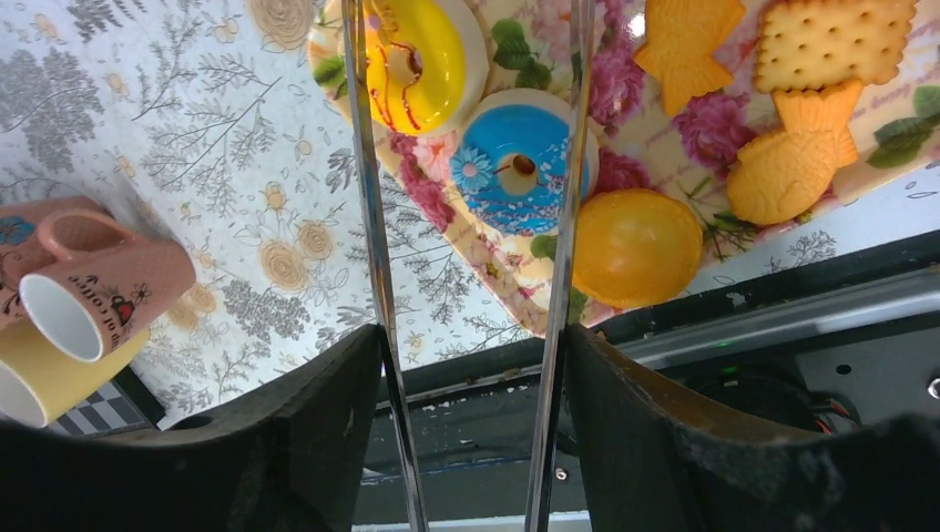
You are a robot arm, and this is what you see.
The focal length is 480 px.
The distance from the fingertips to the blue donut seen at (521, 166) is 111 millimetres.
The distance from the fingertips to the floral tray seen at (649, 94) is 139 millimetres.
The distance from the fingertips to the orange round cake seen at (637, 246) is 102 millimetres.
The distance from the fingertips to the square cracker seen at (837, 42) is 171 millimetres.
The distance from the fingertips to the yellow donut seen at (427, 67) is 126 millimetres.
